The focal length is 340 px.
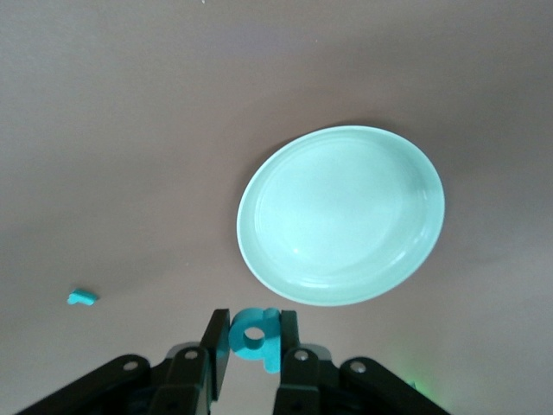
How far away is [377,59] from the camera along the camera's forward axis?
0.893ft

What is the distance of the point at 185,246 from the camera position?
1.154ft

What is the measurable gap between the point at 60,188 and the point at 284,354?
0.957 feet

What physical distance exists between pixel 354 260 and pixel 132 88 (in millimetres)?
272

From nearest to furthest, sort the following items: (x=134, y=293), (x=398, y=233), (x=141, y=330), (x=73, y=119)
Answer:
(x=73, y=119) → (x=398, y=233) → (x=134, y=293) → (x=141, y=330)

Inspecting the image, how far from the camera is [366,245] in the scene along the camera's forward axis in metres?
0.356

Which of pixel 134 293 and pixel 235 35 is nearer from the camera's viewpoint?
pixel 235 35

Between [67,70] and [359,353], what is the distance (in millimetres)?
451

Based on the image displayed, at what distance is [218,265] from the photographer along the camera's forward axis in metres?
0.366

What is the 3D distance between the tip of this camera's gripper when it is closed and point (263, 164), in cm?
15.3

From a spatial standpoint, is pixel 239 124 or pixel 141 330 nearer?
pixel 239 124

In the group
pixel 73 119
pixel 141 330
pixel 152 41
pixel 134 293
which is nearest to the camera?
pixel 152 41

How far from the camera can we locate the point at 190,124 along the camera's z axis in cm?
29.1

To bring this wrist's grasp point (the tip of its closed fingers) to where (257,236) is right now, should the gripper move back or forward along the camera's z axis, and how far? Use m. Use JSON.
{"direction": "forward", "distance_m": 0.173}

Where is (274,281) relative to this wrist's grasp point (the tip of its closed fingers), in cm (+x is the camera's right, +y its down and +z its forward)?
(0.6, 1.7, 19.0)

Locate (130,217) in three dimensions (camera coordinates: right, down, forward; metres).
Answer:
(-0.148, 0.009, 0.332)

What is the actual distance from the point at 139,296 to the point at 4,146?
0.649ft

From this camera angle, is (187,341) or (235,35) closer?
(235,35)

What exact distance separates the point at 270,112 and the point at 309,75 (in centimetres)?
4.4

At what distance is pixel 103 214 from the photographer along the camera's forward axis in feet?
1.080

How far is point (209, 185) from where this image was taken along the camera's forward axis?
0.320m

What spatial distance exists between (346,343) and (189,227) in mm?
258

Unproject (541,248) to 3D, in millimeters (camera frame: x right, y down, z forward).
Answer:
(297, 45, 374)

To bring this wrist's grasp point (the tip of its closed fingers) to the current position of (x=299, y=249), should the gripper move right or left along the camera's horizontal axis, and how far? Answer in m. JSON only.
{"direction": "right", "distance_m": 0.033}

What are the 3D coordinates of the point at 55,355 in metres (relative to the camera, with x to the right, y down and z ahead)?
(-0.284, 0.187, 0.421)

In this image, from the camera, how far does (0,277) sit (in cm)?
35.9

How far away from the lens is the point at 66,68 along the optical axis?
264mm
